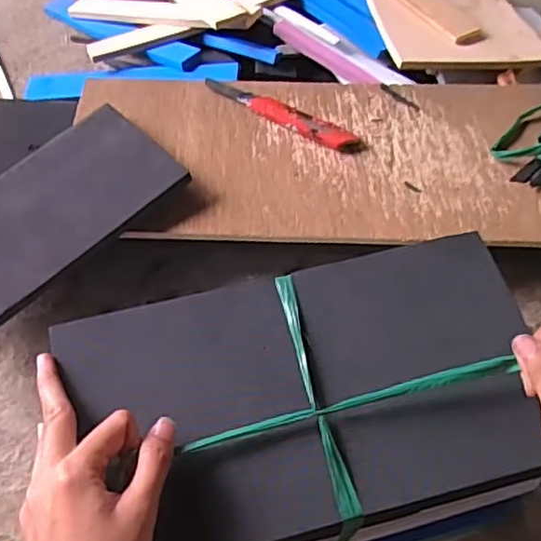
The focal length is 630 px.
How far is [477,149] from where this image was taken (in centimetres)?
70.2

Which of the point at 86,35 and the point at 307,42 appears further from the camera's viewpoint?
the point at 86,35

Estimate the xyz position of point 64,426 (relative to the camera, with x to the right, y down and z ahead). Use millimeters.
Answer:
(-111, 84, 339)

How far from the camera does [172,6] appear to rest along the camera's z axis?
0.864 meters

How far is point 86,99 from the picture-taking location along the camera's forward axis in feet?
2.444

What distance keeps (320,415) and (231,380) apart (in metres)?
0.057

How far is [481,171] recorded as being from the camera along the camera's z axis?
27.05 inches

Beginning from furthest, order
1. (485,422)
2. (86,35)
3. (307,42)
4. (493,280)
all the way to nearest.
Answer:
(86,35)
(307,42)
(493,280)
(485,422)

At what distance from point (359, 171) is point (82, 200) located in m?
0.298

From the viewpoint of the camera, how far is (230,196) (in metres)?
0.671

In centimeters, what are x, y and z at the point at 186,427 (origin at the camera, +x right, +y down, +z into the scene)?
(-4.8, 9.0, 35.9)

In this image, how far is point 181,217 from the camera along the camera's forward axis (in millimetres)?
650

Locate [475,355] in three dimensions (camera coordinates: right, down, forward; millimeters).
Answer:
(117, 48, 365)

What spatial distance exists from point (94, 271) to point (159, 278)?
73mm

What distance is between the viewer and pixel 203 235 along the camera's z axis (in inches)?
25.42

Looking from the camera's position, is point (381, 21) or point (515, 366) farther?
point (381, 21)

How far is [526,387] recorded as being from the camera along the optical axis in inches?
13.83

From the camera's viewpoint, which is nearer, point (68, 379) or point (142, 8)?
point (68, 379)

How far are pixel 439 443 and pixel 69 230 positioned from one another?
44.1cm

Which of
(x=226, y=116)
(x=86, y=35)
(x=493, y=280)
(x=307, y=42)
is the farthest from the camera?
(x=86, y=35)

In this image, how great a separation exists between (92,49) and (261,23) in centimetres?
22.7

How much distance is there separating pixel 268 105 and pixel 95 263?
0.873 feet

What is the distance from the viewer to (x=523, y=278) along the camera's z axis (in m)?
0.682
